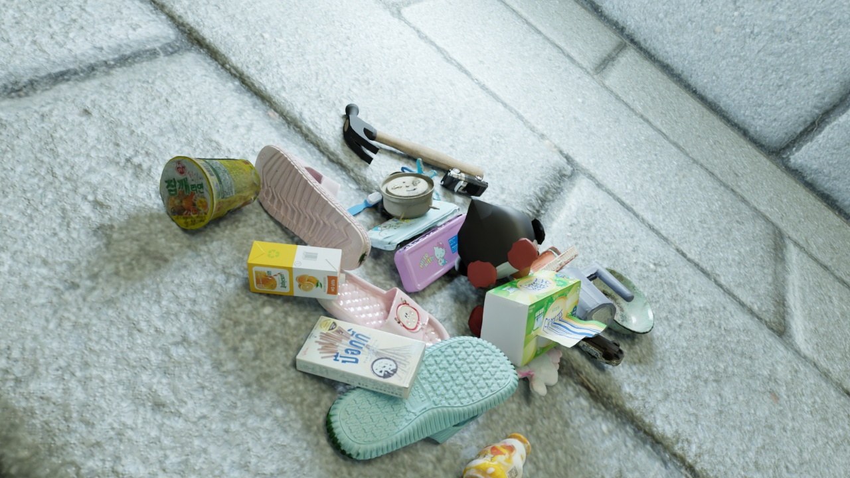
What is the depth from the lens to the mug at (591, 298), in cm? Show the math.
Edges: (560, 270), (613, 320)
Actual size parallel to the image plane ≈ 13.1 cm
Apparent size = √((613 - 560)² + (320 - 270)²) = 73 px
Focal length ≈ 610 px
Distance from the camera = focal length · actual size / apparent size = 610 · 13.1 / 73 = 109.5 cm
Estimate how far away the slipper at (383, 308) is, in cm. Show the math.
Edges: (319, 299), (442, 340)
Actual size parallel to the image plane ≈ 18.7 cm
Apparent size = √((442 - 319)² + (340 - 299)²) = 130 px
Distance from the camera = focal length · actual size / apparent size = 610 · 18.7 / 130 = 87.7 cm
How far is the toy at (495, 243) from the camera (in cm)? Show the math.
Edges: (458, 237), (545, 237)
Actual size parallel to the image plane ≈ 15.0 cm
Apparent size = 545 - 458 = 87 px
Distance from the camera = focal length · actual size / apparent size = 610 · 15.0 / 87 = 105.2 cm
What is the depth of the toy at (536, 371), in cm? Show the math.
Edges: (518, 377), (561, 353)
Actual size parallel to the image plane ≈ 7.9 cm
Apparent size = √((561 - 518)² + (377 - 353)²) = 49 px
Distance from the camera = focal length · actual size / apparent size = 610 · 7.9 / 49 = 98.3 cm
